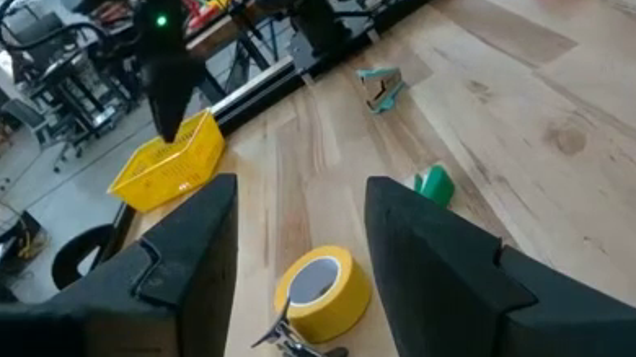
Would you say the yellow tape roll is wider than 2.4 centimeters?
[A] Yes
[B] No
[A]

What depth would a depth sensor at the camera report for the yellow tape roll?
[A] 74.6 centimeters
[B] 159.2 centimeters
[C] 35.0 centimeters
[C]

